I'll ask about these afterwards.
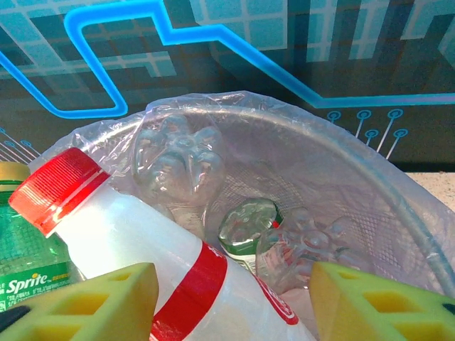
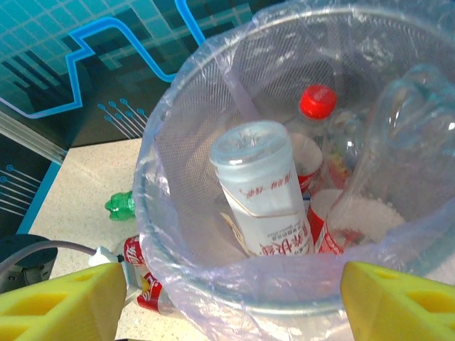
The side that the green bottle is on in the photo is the left.
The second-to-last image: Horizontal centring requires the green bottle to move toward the right.
